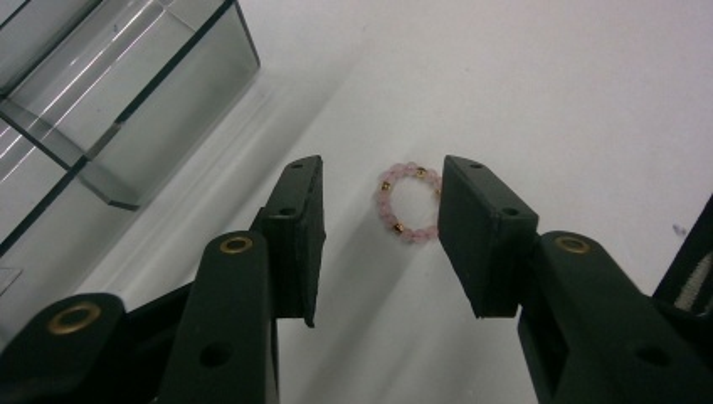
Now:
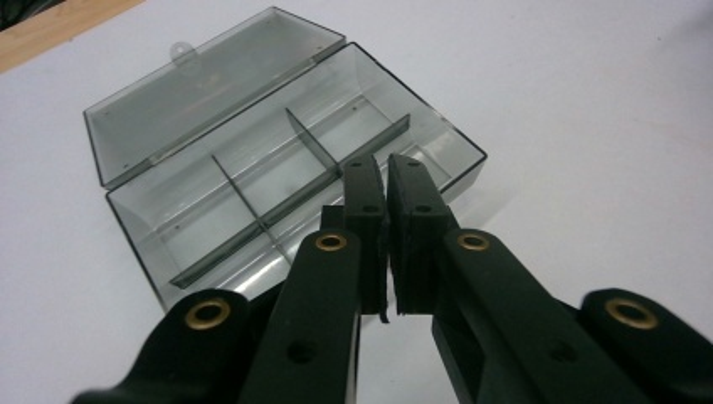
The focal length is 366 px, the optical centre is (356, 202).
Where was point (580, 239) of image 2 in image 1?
[463, 129]
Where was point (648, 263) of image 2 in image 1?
[565, 147]
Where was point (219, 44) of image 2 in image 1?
out of view
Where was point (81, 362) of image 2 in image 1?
out of view
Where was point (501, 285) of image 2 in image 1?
on the gripper
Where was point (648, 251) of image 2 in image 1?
[564, 127]
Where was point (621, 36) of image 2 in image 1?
out of view
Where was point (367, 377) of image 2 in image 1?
out of view
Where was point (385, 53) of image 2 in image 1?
out of view
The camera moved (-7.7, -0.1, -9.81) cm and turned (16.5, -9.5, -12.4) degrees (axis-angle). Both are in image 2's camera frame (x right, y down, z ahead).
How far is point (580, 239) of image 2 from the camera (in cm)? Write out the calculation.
In image 1: (463, 129)
Lens distortion: small
With the camera's turn undone = (463, 129) rotated by (-16.5, 9.5, 12.4) degrees = (534, 267)
Disparity in x = 534 − 580 = -46 px
Pixels from centre = 534 − 356 = 178 px
Depth = (focal length × move right − pixels from centre × move ahead) / disparity = (366 × (-7.7) − 178 × (-9.81)) / (-46) = (-2818.2 − (-1746.18)) / (-46) = -1072.02 / (-46) = 23.3 cm
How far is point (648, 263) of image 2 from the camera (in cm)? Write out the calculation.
In image 1: (565, 147)
Lens distortion: small
With the camera's turn undone = (565, 147) rotated by (-16.5, 9.5, 12.4) degrees = (655, 313)
Disparity in y = 313 − 263 = 50 px
Pixels from centre = 313 − 202 = 111 px
Depth = (focal length × move down − pixels from centre × move ahead) / disparity = (366 × (-0.1) − 111 × (-9.81)) / 50 = (-36.6 − (-1088.91)) / 50 = 1052.31 / 50 = 21.0 cm
